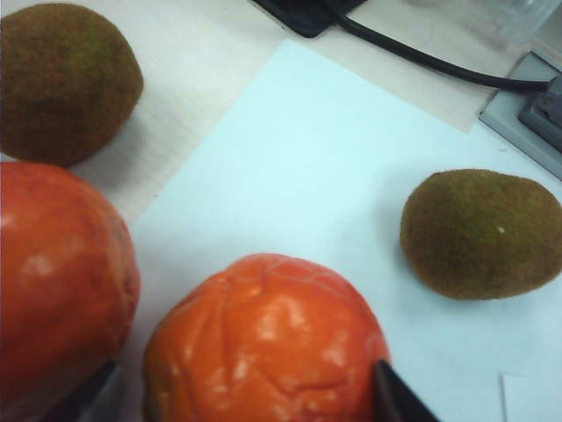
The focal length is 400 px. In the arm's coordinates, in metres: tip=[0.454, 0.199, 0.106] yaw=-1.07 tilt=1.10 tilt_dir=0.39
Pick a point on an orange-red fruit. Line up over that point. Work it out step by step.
Orange-red fruit: at (276, 340)
Spot straight below the gripper: (248, 365)
Offset right in the picture ≈ 0.004 m
Offset up in the picture ≈ 0.003 m
Picture right, in the arm's axes = (cos(yaw), sin(yaw)) = (cos(-1.07), sin(-1.07)) = (0.480, -0.877)
Picture up, in the arm's axes = (-sin(yaw), cos(yaw)) = (0.877, 0.480)
Move = offset right * picture right + offset up * picture up = 0.004 * (0.480, -0.877) + 0.003 * (0.877, 0.480) = (0.005, -0.002) m
Goal = tip + move = (0.454, 0.199) + (0.005, -0.002) = (0.459, 0.197) m
Distance to move = sqrt(0.005^2 + (-0.002)^2) = 0.005 m
Lined up already (within 0.02 m)? 0.005 < 0.02, so yes
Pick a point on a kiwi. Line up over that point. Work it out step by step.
Kiwi: at (480, 230)
Spot straight below the gripper: (248, 365)
Offset right in the picture ≈ 0.087 m
Offset up in the picture ≈ 0.056 m
Picture right, in the arm's axes = (cos(yaw), sin(yaw)) = (cos(-1.07), sin(-1.07)) = (0.480, -0.877)
Picture up, in the arm's axes = (-sin(yaw), cos(yaw)) = (0.877, 0.480)
Move = offset right * picture right + offset up * picture up = 0.087 * (0.480, -0.877) + 0.056 * (0.877, 0.480) = (0.091, -0.049) m
Goal = tip + move = (0.454, 0.199) + (0.091, -0.049) = (0.545, 0.150) m
Distance to move = sqrt(0.091^2 + (-0.049)^2) = 0.103 m
Lined up already (within 0.02 m)? 0.103 >= 0.02, so no
